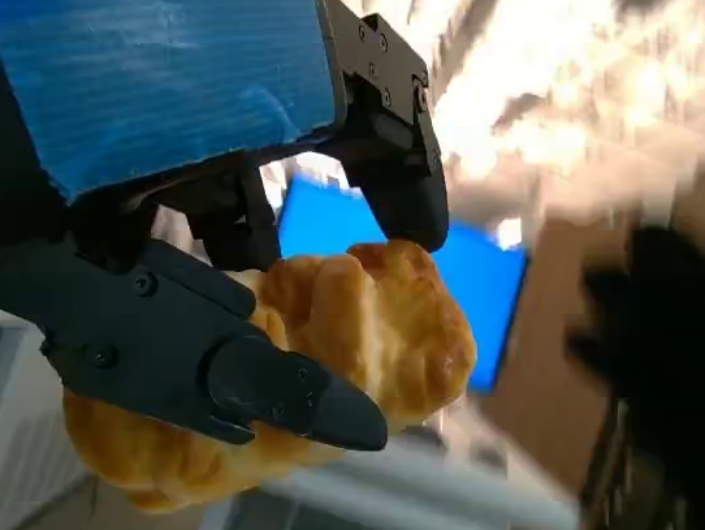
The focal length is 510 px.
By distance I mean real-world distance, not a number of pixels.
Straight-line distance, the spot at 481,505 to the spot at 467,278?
483 millimeters
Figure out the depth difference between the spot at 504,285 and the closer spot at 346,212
196 millimeters
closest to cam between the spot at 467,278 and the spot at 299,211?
the spot at 299,211
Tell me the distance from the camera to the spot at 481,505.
900 millimeters
